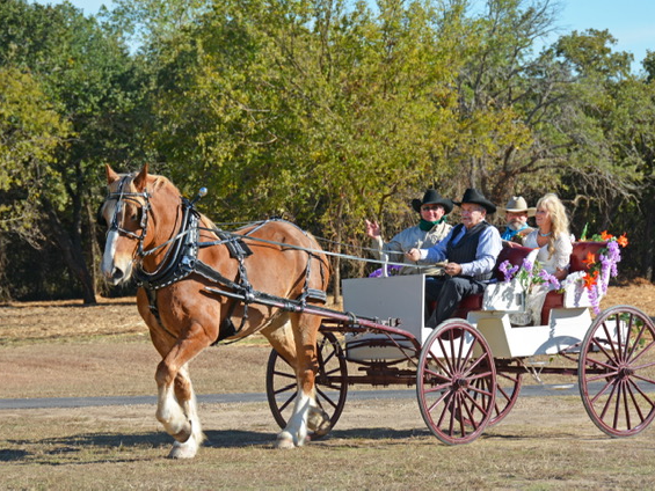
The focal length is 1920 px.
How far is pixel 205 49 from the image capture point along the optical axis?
170ft

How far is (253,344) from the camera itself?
43.7 metres

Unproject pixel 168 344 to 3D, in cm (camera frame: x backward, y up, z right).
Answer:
(-1611, -83, -134)

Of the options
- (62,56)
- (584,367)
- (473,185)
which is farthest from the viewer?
(62,56)

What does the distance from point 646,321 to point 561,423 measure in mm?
1859

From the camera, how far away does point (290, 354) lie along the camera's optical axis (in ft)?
59.1

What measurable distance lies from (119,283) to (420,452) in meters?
3.09

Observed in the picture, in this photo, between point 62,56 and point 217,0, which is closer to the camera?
point 217,0

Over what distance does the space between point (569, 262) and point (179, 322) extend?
4702 mm

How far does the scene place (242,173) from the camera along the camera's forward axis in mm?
47538

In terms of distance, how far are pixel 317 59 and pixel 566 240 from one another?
27.0m

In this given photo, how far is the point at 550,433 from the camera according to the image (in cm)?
1815

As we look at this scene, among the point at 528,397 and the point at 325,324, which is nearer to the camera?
the point at 325,324

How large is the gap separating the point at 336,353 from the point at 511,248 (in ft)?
6.52

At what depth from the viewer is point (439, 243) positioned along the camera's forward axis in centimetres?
1857

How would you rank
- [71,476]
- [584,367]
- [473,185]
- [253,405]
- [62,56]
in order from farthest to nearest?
[62,56], [473,185], [253,405], [584,367], [71,476]

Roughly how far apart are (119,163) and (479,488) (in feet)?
183

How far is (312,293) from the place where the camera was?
17594 millimetres

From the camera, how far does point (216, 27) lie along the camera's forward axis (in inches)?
1981

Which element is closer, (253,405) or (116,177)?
(116,177)

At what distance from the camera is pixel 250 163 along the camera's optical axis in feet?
150

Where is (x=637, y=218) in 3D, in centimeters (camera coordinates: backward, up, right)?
(-7325, 104, 1182)

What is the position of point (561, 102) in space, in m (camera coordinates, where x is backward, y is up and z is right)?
(-60.22, 4.49, 7.35)
